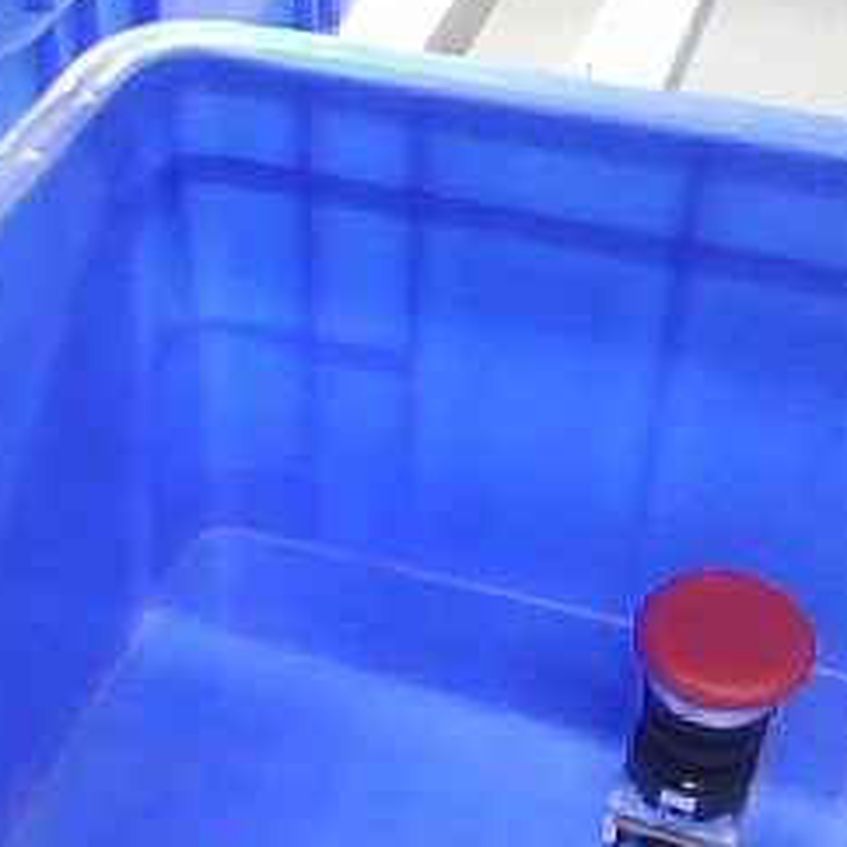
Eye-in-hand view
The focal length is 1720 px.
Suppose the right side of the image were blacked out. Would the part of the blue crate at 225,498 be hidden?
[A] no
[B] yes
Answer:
[A]
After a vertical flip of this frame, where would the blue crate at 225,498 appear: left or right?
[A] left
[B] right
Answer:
[A]
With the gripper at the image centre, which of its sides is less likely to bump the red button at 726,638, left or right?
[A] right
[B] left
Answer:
[B]
